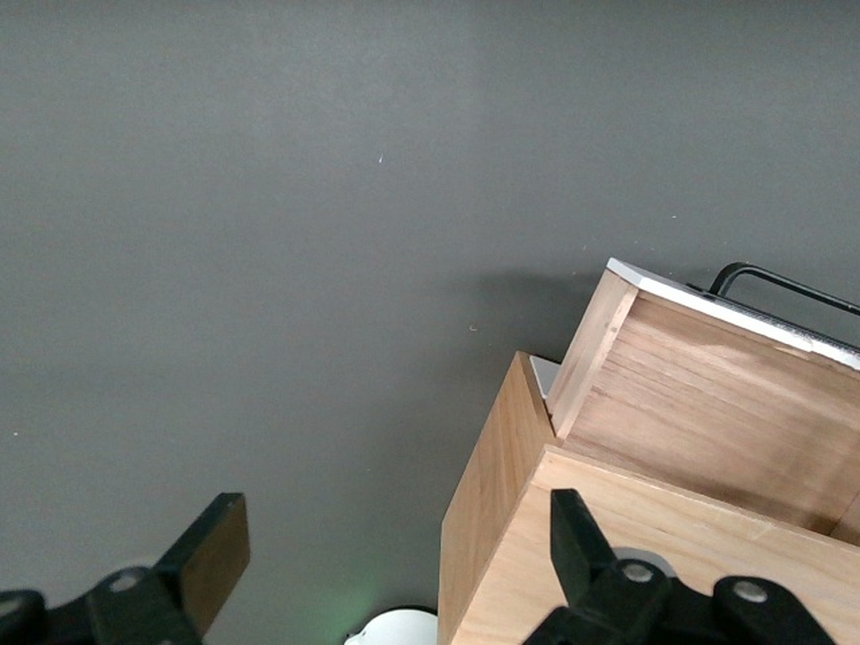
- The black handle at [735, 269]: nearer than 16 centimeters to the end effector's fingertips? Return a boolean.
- False
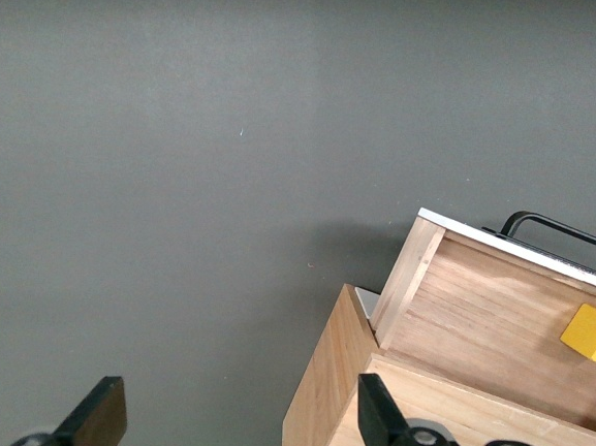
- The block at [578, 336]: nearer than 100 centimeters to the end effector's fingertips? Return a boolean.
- True
